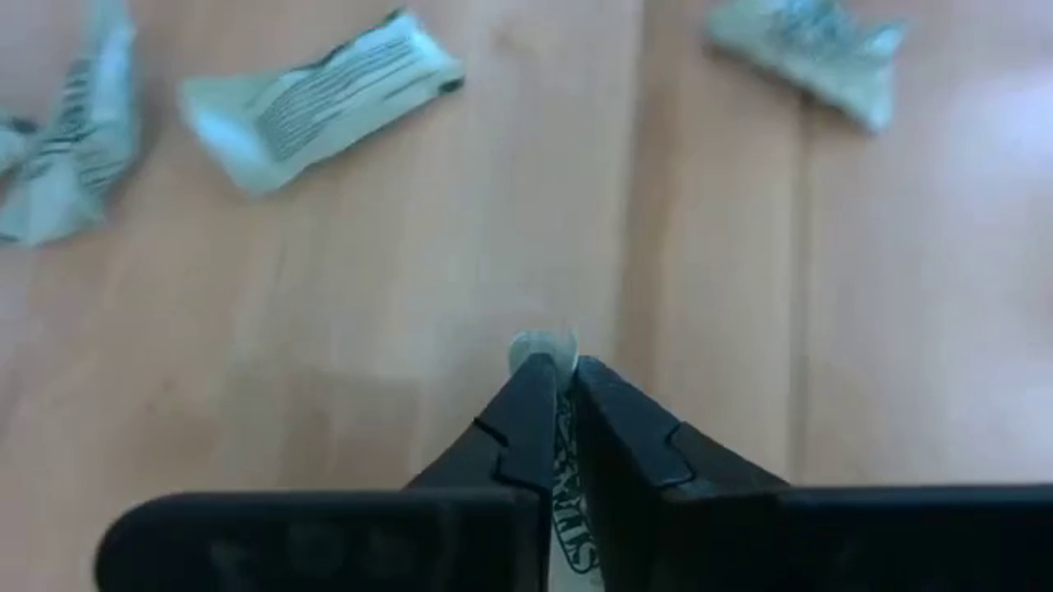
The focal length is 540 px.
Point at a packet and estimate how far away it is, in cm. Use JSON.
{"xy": [275, 120], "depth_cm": 11.9}
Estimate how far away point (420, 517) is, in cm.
3.4
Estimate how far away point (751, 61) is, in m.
0.14
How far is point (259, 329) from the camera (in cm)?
12.0
